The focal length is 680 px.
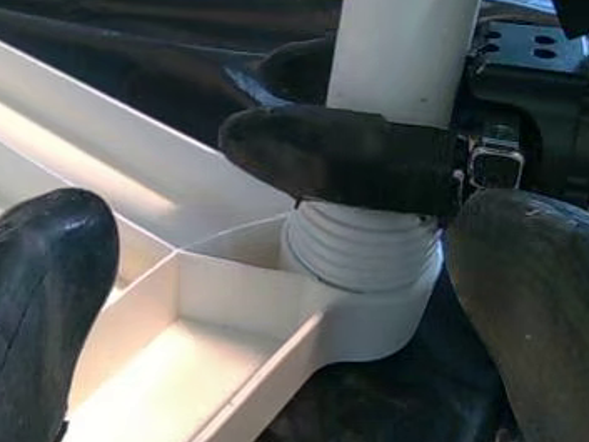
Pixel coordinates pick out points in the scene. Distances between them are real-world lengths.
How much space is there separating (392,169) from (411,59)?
0.03 meters

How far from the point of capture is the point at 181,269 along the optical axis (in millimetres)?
202

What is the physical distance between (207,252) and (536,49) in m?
0.11

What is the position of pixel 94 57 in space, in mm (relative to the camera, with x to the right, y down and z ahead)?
(-105, -86, 344)

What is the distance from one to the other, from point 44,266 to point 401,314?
15.2cm

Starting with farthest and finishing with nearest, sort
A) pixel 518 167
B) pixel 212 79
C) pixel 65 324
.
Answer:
pixel 212 79, pixel 518 167, pixel 65 324

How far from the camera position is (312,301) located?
205mm

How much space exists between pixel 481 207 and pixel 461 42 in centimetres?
9.2

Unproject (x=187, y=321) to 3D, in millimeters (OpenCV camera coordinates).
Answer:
(-33, 30, 209)

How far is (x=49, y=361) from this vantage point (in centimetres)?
7.5

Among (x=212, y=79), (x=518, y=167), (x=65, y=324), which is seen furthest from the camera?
(x=212, y=79)

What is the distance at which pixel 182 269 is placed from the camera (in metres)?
0.20

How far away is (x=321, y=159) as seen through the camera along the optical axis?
0.18m

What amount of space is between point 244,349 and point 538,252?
13.5cm

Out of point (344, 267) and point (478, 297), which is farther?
point (344, 267)

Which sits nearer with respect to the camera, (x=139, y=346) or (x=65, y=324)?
(x=65, y=324)

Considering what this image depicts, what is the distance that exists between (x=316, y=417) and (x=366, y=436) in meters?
0.01

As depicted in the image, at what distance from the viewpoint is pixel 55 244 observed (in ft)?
0.26

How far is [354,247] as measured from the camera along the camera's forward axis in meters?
0.20

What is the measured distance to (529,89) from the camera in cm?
17.5

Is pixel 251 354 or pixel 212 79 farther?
pixel 212 79

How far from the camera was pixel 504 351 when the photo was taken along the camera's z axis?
0.09 meters

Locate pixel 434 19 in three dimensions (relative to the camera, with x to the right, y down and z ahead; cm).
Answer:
(3.5, -5.0, 17.0)
